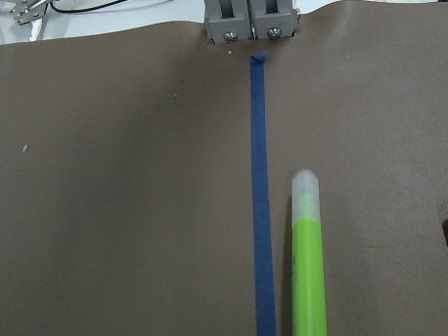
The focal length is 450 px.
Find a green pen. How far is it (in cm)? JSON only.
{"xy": [307, 262], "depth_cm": 23.6}
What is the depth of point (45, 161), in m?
0.305
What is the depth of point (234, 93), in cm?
32.4
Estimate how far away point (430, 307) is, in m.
0.229
